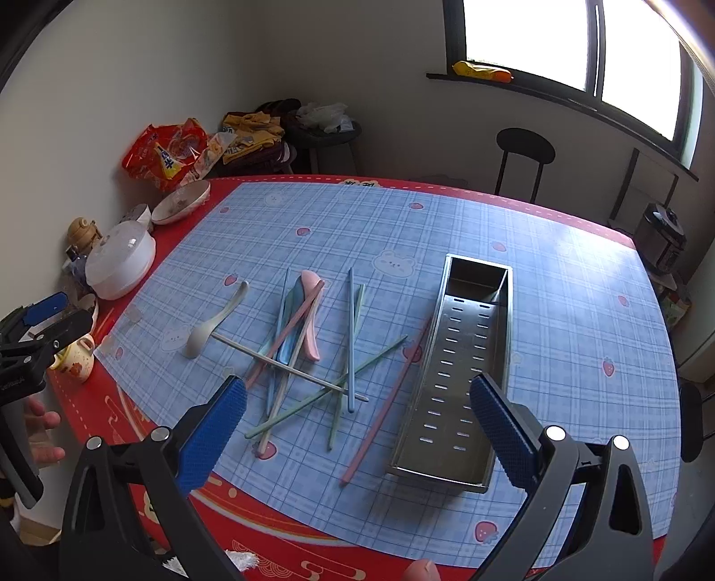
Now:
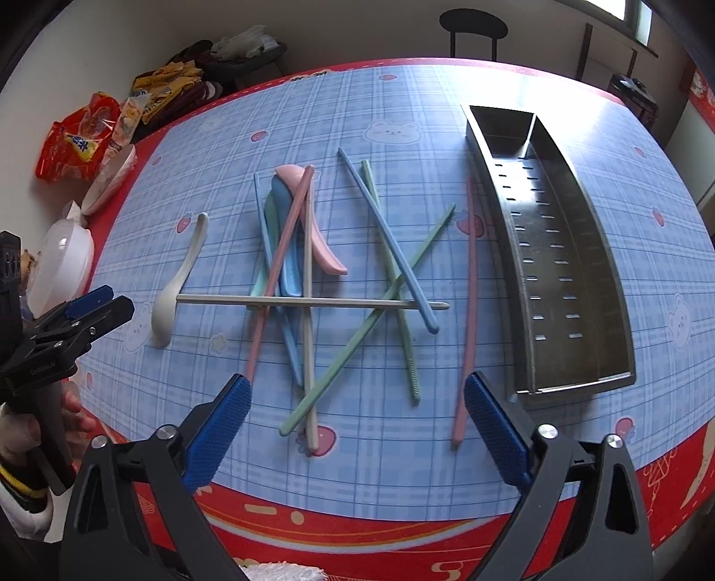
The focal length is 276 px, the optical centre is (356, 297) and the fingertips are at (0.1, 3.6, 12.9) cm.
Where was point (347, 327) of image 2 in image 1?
[308, 392]
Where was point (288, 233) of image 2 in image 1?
[294, 322]
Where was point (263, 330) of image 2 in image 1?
[258, 375]
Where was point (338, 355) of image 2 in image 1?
[294, 406]
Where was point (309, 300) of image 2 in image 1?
[290, 369]
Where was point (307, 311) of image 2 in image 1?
[287, 375]
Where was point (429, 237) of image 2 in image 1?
[379, 353]
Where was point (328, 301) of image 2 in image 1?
[300, 373]
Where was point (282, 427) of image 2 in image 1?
[246, 434]
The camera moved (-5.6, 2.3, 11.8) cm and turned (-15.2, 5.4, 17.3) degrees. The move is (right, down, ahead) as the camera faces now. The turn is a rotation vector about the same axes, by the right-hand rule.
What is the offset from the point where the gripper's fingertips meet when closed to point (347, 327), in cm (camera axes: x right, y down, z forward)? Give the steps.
In image 1: (308, 392)
Lens distortion: small
With the camera's turn undone = (308, 392) rotated by (15.2, -5.4, -17.3) degrees = (303, 330)
Disparity in x = 303 − 347 = -44 px
Pixels from centre = 303 − 356 = -53 px
Depth = (focal length × move right − pixels from centre × move ahead) ÷ disparity = (276 × (-5.6) − (-53) × 11.8) ÷ (-44) = (-1545.6 − (-625.4)) ÷ (-44) = -920.2 ÷ (-44) = 20.9 cm
Right of the camera = (x − centre x) × depth ÷ focal length = (347 − 356) × 20.9 ÷ 276 = -0.7 cm
Down from the camera = (y − centre y) × depth ÷ focal length = (327 − 297) × 20.9 ÷ 276 = 2.3 cm
From the fingertips = (right, down, depth) − fingertips = (-0.7, 2.3, 20.9) − (0.1, 3.6, 12.9) = (-0.8, -1.3, 8.0) cm
Between the fingers? no
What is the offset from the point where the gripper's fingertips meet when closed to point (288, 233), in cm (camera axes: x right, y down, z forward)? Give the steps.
In image 1: (294, 322)
Lens distortion: too large to triangulate
Depth ≈ 21.4 cm
Right of the camera ≈ -5.4 cm
Down from the camera ≈ -5.2 cm
From the fingertips = (right, down, depth) − fingertips = (-5.4, -5.2, 21.4) − (0.1, 3.6, 12.9) = (-5.5, -8.8, 8.5) cm
Between the fingers? no
